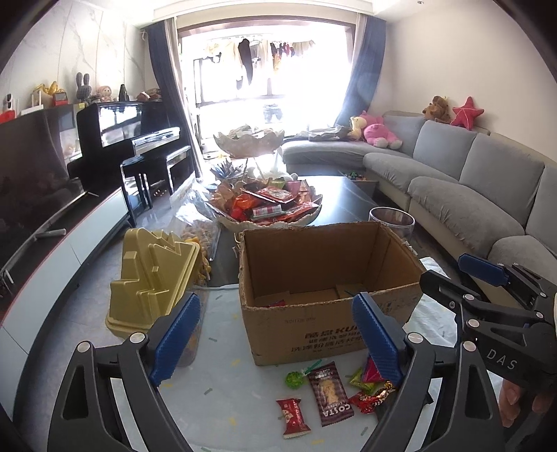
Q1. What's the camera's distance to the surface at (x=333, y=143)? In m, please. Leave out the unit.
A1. 1.864

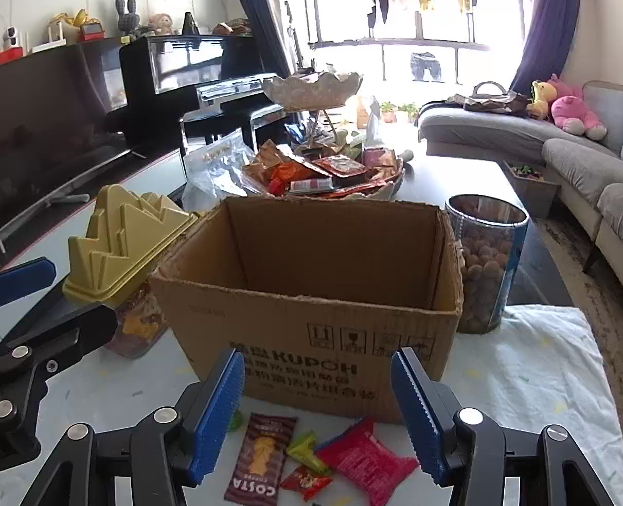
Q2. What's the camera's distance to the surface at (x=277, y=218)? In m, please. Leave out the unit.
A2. 0.337

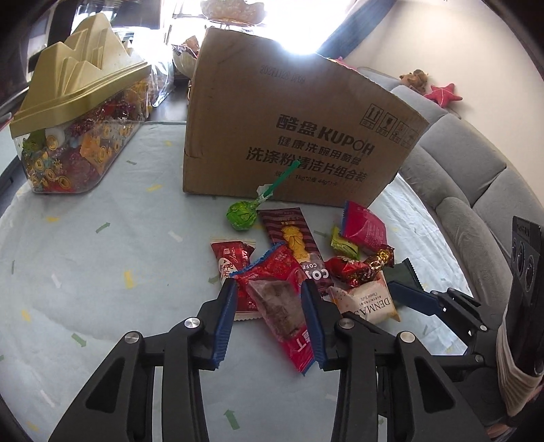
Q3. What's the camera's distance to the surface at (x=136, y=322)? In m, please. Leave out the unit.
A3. 0.107

